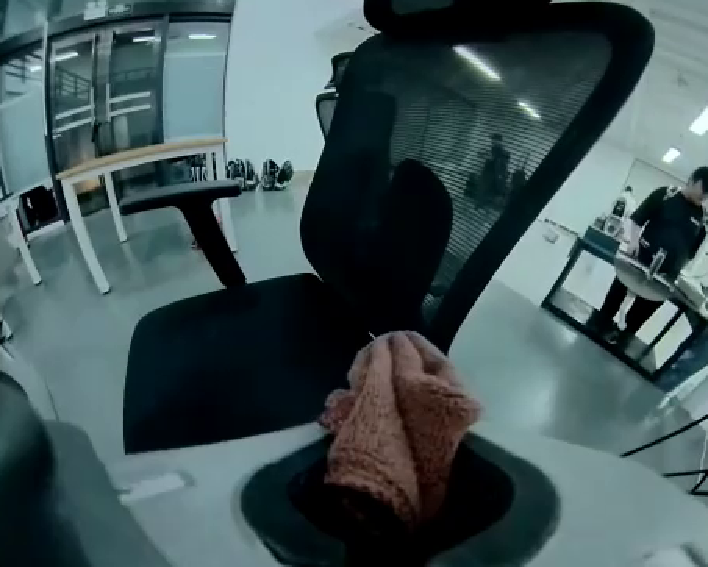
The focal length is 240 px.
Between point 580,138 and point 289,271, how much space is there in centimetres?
151.5

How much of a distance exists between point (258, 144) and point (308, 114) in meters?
0.883

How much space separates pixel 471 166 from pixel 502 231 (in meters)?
0.081

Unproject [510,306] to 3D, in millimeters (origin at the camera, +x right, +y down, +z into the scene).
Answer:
(988, 147, 1282)

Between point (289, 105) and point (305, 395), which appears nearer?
point (305, 395)

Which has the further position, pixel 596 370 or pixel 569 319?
pixel 569 319

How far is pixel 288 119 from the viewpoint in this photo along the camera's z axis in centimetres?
320.3

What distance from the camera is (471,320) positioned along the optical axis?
1.160 meters

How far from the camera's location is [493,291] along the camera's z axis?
142.4cm

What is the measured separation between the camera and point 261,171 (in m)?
3.231

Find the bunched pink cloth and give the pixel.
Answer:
(397,431)

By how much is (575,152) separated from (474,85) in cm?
14.7

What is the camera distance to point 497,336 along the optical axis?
105.7 centimetres

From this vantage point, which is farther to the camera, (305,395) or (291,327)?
(291,327)

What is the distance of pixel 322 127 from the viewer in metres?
1.265

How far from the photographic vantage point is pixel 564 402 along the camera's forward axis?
697 mm

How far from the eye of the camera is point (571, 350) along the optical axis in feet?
3.087

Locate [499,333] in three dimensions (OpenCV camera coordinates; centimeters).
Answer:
(76.2, 26.7, 107.5)
